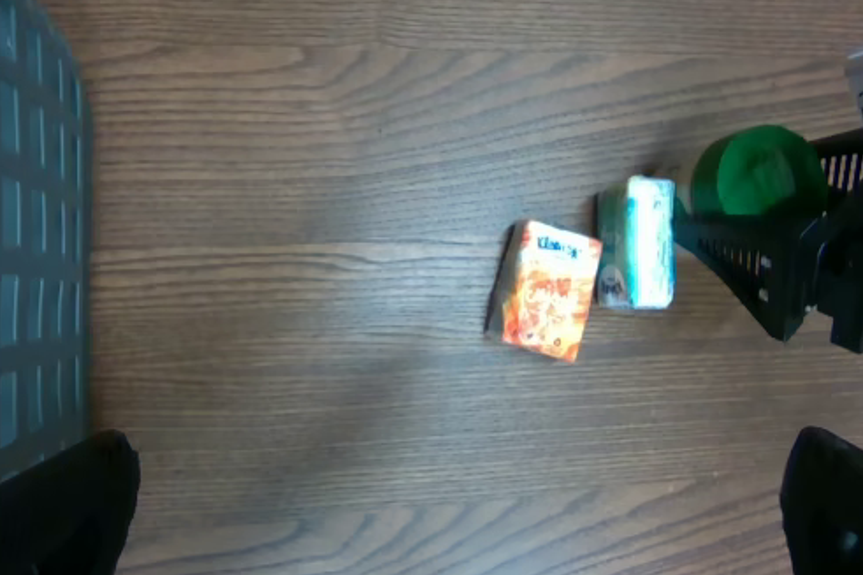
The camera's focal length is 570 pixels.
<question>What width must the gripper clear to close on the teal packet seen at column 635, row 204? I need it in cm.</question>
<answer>4 centimeters</answer>
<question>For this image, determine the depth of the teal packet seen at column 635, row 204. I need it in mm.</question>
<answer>324 millimeters</answer>
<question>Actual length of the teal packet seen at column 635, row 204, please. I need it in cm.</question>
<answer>7 centimeters</answer>
